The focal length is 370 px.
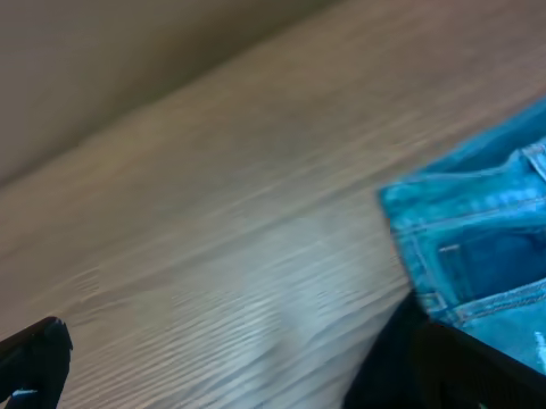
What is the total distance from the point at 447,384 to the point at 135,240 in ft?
0.933

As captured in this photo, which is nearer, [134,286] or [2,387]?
[2,387]

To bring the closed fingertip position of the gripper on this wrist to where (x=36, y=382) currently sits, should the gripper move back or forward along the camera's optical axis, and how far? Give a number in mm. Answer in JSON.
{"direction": "back", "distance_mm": 18}

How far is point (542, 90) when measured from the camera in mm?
299

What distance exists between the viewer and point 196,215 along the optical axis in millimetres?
317

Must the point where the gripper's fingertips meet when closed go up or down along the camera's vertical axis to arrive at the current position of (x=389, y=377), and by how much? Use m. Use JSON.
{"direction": "down", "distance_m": 0.080}

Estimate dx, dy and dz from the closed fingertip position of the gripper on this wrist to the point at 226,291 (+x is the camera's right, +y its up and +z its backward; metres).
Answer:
(-0.029, -0.035, -0.198)

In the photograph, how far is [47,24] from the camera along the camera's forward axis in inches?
9.45

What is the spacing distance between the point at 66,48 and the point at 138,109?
0.339 feet

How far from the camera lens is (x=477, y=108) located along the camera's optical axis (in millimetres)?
303

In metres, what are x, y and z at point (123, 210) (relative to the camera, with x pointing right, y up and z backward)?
(-0.139, -0.006, -0.331)

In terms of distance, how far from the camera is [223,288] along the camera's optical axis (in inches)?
11.58

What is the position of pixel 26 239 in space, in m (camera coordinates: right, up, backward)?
(-0.241, -0.034, -0.340)

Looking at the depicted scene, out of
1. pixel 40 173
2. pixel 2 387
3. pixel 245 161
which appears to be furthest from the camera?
pixel 40 173

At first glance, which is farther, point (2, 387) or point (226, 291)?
point (226, 291)

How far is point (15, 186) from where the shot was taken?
1.187 ft

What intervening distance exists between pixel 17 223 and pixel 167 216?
165 mm

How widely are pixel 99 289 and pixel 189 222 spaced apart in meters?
0.099

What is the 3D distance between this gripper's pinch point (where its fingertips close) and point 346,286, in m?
0.197

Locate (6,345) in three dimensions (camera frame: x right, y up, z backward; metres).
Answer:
(-0.054, -0.029, -0.069)

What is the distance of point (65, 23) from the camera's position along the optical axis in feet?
0.807

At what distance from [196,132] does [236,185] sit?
70 millimetres

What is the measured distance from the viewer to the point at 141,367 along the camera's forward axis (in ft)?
0.937

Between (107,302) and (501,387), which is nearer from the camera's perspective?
(501,387)

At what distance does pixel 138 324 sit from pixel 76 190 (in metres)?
0.148

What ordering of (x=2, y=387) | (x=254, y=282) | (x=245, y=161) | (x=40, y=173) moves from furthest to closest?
(x=40, y=173), (x=245, y=161), (x=254, y=282), (x=2, y=387)

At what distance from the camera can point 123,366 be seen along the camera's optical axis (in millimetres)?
288
